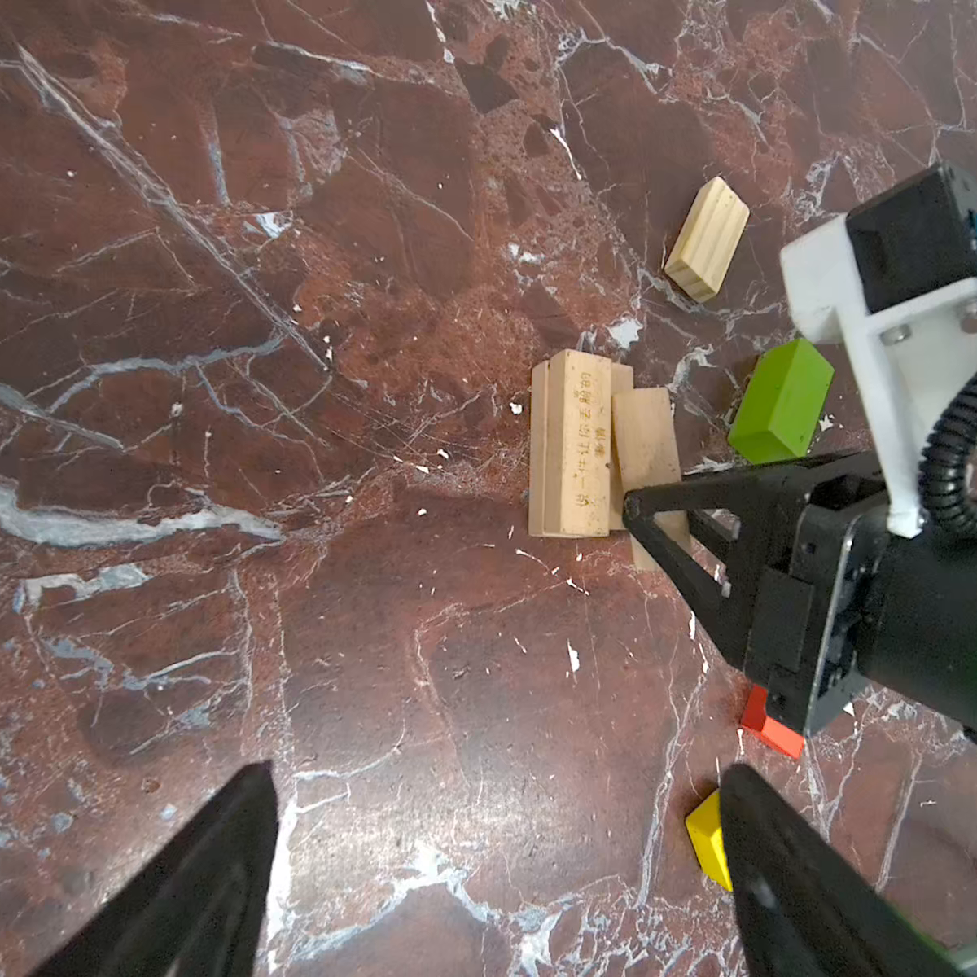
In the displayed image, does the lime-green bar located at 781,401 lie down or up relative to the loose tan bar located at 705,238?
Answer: down
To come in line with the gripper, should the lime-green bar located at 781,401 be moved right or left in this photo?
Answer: left
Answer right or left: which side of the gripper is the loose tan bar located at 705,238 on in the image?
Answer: right
